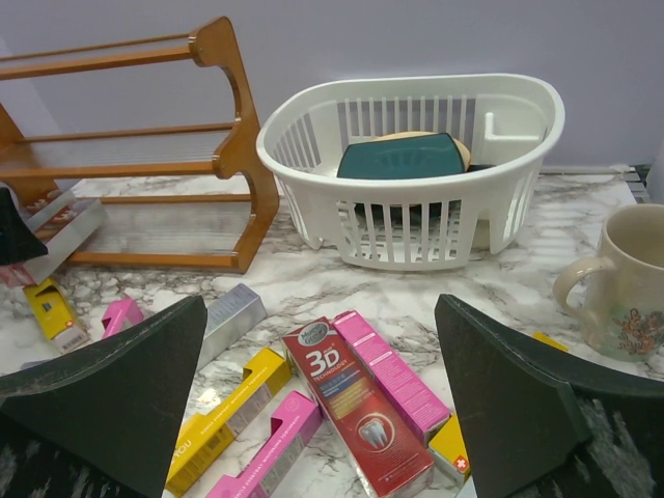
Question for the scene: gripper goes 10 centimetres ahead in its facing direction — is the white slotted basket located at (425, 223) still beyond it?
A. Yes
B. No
A

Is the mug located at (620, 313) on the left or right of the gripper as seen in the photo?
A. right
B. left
A

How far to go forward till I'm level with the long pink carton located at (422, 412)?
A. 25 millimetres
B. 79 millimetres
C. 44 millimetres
C

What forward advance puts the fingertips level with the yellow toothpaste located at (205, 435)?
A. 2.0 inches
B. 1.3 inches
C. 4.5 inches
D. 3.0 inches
B

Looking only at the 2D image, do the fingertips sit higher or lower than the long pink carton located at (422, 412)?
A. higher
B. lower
A

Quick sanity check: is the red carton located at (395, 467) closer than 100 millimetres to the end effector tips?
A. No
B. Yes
A

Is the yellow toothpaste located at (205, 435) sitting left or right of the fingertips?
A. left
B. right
A

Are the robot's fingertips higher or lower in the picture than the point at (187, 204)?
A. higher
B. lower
B

